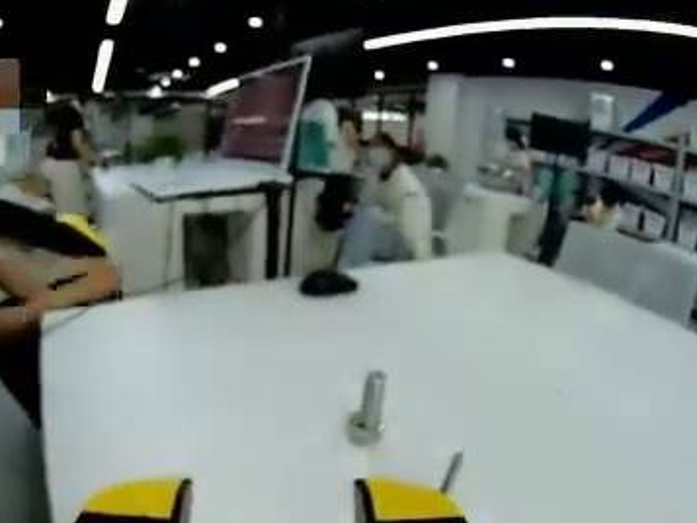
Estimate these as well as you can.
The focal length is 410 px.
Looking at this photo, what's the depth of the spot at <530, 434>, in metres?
0.384
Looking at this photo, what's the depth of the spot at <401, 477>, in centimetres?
31.1
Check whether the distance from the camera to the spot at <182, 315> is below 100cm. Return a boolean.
True
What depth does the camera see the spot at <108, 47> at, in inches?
144.7
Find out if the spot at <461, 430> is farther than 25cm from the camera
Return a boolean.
True
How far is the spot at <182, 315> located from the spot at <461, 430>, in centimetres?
40.6
